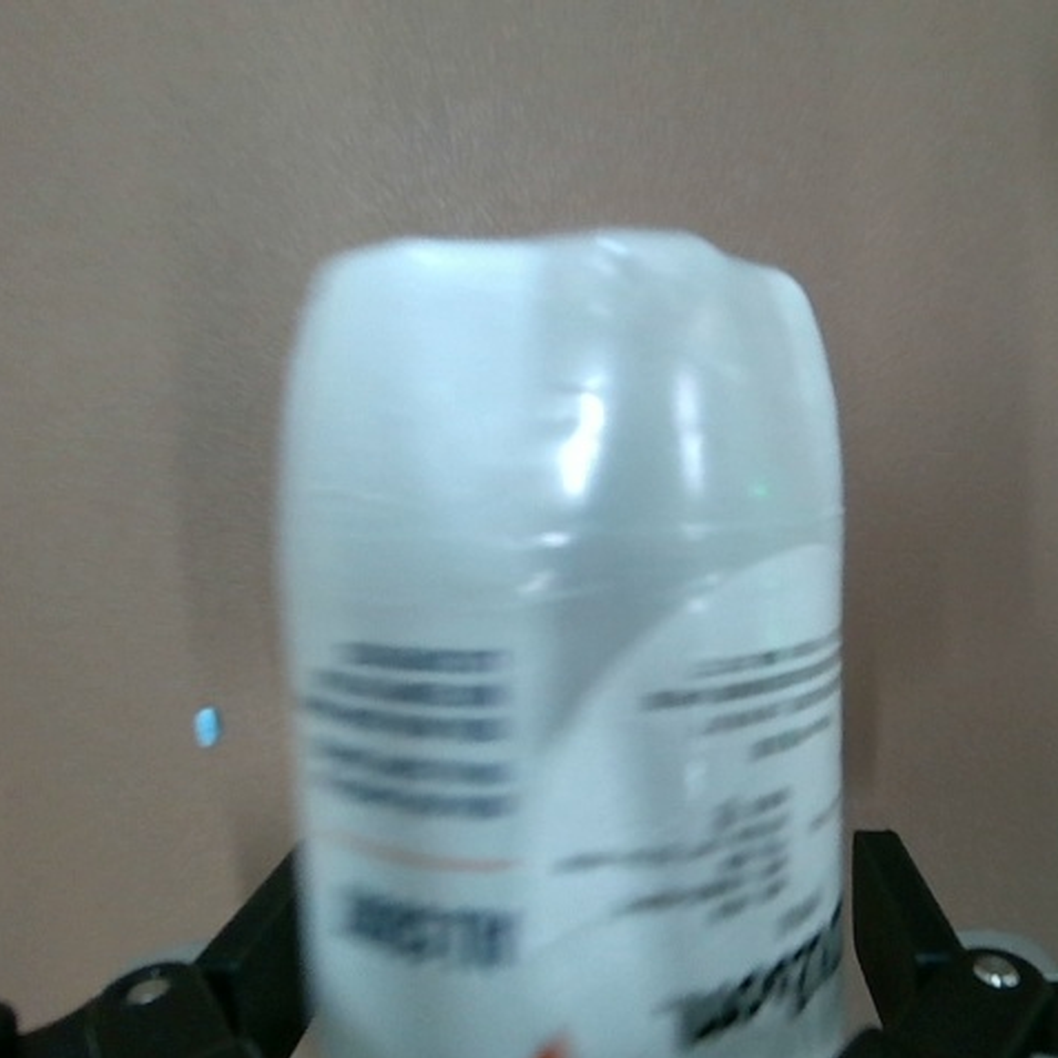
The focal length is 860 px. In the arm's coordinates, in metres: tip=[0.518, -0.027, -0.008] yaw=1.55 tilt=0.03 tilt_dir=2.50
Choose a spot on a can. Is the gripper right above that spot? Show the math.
Can: at (575, 597)
Where the gripper would land: (600, 848)
Offset right in the image ≈ 0.000 m
Offset up in the image ≈ 0.055 m
Image right, in the arm's axes = (cos(yaw), sin(yaw)) = (cos(1.55), sin(1.55)) = (0.021, 1.000)
Image up, in the arm's axes = (-sin(yaw), cos(yaw)) = (-1.000, 0.021)
Move = offset right × image right + offset up × image up = 0.000 × (0.021, 1.000) + 0.055 × (-1.000, 0.021) = (-0.055, 0.001) m
Target = tip + move = (0.518, -0.027) + (-0.055, 0.001) = (0.463, -0.026) m
Length of the move = √((-0.055)² + 0.001²) = 0.055 m
Lined up (within 0.02 m)? 0.055 ≥ 0.02, so no
